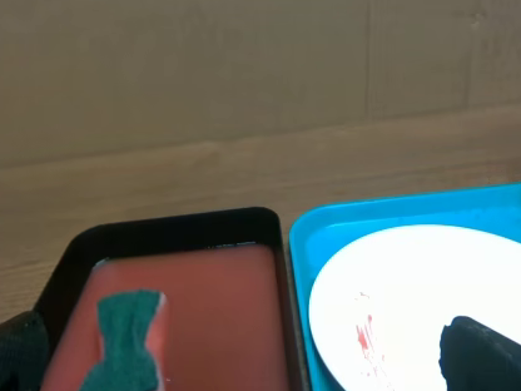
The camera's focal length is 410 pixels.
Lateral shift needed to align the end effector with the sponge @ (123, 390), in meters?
0.072 m to the left

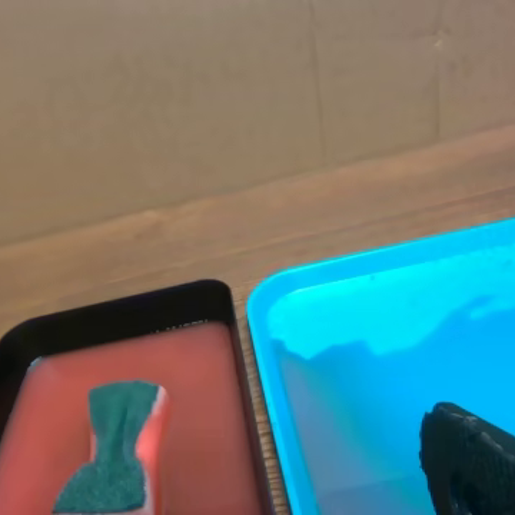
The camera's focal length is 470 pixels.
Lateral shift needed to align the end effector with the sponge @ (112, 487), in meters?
0.043 m to the left

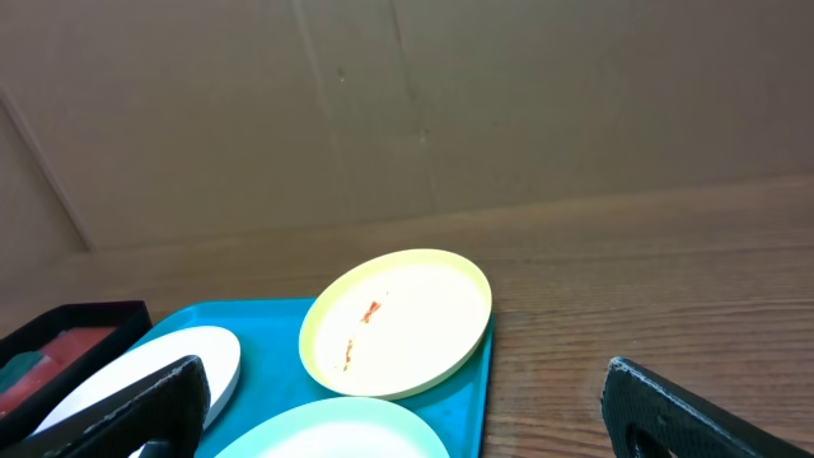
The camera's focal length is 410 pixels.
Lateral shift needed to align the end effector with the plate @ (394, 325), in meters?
0.010 m to the left

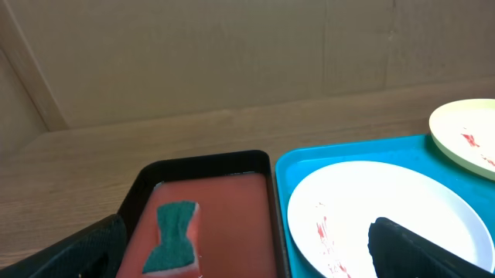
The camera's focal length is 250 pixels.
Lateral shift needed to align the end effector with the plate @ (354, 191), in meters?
0.135 m to the right

